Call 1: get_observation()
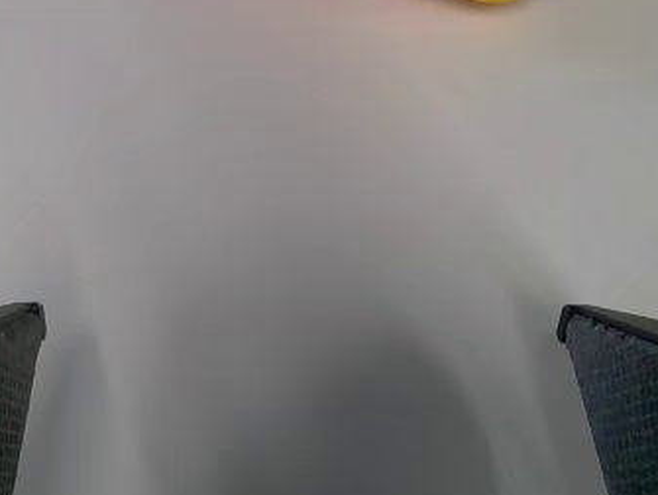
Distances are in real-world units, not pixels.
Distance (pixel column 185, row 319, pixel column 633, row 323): 0.066 meters.
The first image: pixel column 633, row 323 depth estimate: 0.094 meters.
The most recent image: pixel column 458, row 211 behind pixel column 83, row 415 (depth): 0.028 meters.
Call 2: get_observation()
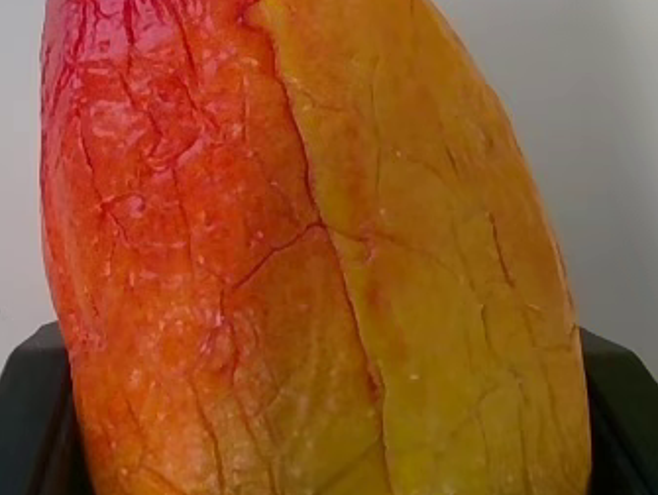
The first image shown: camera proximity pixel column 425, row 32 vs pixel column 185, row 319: Pixel column 185, row 319.
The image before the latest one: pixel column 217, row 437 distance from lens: 0.113 meters.
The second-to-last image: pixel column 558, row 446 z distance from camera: 0.114 meters.
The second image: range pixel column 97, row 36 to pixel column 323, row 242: 0.029 meters.
